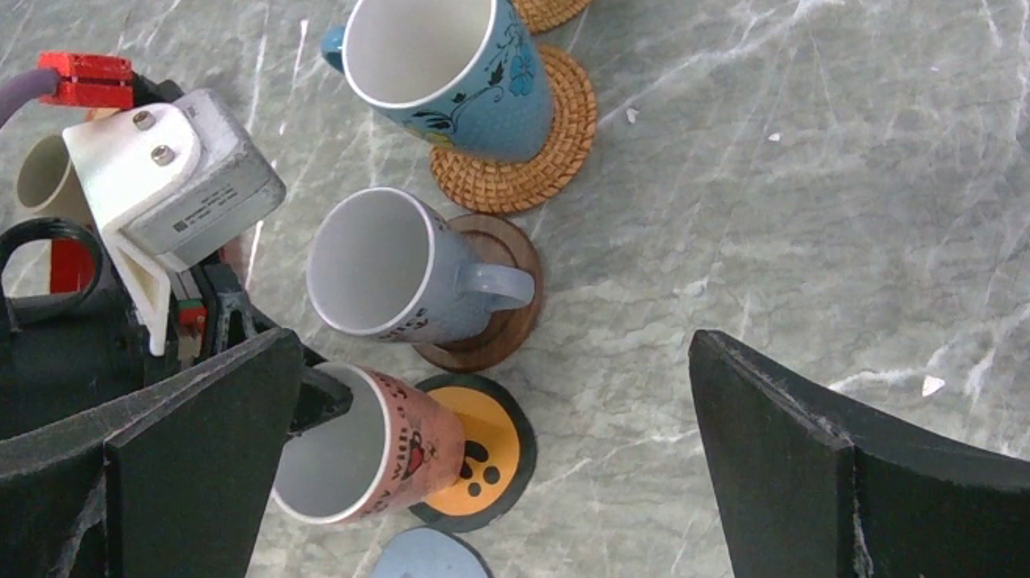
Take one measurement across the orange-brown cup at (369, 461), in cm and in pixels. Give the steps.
True size ≈ 6.1 cm
Opposite edges: (350, 521), (397, 380)
Apparent size = √((397 − 350)² + (521 − 380)²) = 149 px
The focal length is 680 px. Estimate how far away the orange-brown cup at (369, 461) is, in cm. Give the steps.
Depth = focal length × true size ÷ apparent size = 680 × 6.1 ÷ 149 = 27.8 cm
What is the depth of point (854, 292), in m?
0.305
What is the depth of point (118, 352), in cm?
22.1
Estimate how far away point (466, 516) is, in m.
0.351
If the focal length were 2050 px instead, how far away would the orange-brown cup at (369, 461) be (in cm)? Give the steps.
Depth = focal length × true size ÷ apparent size = 2050 × 6.1 ÷ 149 = 83.9 cm
